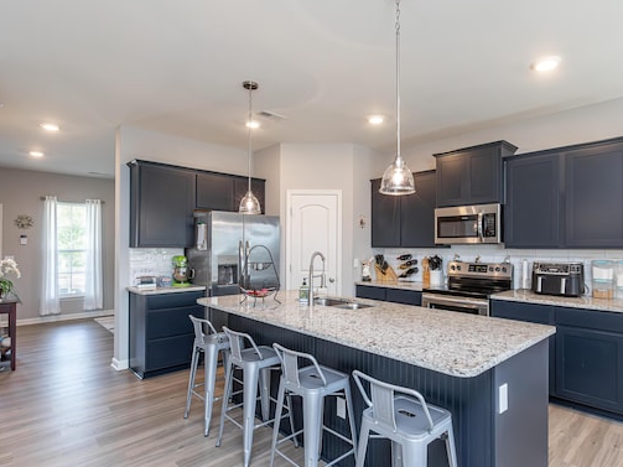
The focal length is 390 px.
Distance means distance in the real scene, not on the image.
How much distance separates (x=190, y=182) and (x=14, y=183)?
430 cm

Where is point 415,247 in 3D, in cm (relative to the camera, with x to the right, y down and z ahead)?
(131, 17, 478)

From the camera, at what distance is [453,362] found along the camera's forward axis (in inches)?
59.8

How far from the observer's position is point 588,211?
3.25 meters

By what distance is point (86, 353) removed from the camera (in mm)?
5227

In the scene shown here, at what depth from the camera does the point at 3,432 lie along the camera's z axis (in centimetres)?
310

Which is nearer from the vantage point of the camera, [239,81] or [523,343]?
[523,343]

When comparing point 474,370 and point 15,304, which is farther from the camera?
point 15,304

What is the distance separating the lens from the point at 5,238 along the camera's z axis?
701 centimetres

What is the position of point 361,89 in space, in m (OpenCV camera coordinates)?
(0.44, -1.24, 3.35)

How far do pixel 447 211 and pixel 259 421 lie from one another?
284 cm

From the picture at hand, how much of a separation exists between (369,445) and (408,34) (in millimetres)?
2508

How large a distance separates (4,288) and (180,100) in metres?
3.24

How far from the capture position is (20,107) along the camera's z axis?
406cm

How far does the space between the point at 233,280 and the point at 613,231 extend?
3.83m

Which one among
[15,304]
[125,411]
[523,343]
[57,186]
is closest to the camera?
[523,343]

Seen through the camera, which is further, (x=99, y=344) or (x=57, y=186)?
(x=57, y=186)

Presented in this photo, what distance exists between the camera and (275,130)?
4597 millimetres

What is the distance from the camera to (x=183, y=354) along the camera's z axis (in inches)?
174

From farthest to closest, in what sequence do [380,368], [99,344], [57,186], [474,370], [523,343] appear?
1. [57,186]
2. [99,344]
3. [380,368]
4. [523,343]
5. [474,370]

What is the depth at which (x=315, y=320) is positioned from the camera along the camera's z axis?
2.44m

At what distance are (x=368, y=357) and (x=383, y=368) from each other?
11cm

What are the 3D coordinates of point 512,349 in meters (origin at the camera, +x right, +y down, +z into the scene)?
(0.91, 0.53, 1.69)
